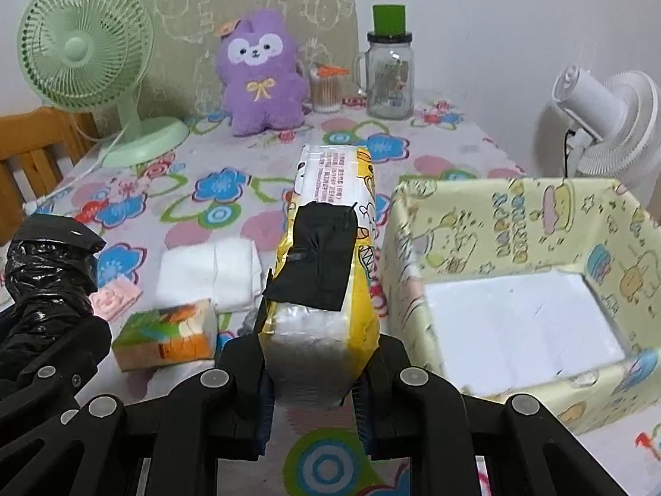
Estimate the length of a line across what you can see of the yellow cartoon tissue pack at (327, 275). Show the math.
Physical size ≈ 2.3 cm
Opposite edges: (273, 274), (369, 277)
Size in pixels = sqrt((369 - 273)^2 + (277 - 274)^2) = 96 px
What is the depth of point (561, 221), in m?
0.230
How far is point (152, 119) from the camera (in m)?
0.642
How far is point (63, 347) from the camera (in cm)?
10.3
